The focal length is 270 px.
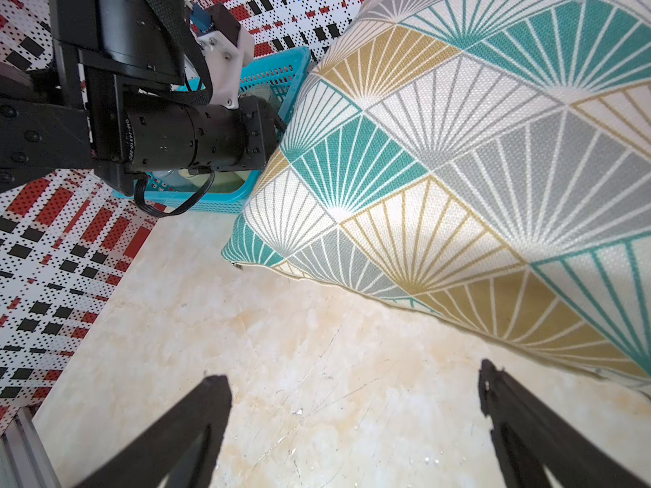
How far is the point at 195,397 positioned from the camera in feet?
0.281

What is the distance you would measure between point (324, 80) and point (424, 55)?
0.293ft

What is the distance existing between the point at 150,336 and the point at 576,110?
1.892 feet

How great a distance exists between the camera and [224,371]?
374 mm

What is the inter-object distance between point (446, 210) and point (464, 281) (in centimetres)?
4.3

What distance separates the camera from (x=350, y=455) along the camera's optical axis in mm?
262

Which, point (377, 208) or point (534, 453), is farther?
point (377, 208)

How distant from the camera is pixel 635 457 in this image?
0.173 meters

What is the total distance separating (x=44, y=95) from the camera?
188 millimetres

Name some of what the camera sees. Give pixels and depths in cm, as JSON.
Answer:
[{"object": "pillow", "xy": [509, 168], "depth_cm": 14.3}]

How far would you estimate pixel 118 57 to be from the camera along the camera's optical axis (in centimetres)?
19.9

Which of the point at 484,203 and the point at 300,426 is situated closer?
the point at 484,203

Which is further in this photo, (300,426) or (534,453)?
(300,426)

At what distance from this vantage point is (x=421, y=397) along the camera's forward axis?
25.2cm

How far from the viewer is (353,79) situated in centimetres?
22.3

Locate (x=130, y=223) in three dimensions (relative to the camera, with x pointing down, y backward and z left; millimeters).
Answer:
(-43, -643, 424)

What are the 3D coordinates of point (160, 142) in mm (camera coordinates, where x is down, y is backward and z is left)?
(-75, -229, 129)

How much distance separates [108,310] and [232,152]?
473mm
